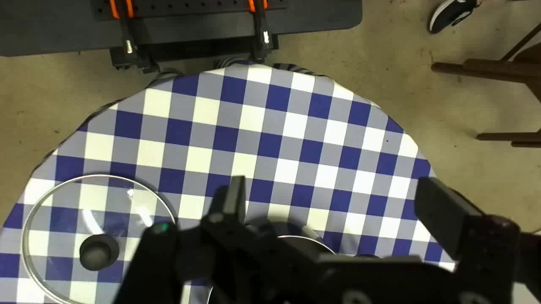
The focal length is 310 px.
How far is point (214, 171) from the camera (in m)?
0.552
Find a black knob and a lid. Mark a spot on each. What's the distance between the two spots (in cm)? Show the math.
Black knob: at (98, 250), depth ≈ 49.4 cm
Lid: at (89, 218), depth ≈ 52.6 cm
Difference in the image plane ≈ 5.5 cm
Depth difference = 52.6 − 49.4 = 3.2 cm
Total distance = √(difference in the image plane² + depth difference²) = √(5.5² + 3.2²) = 6.4 cm
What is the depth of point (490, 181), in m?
1.534
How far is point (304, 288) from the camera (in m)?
0.078
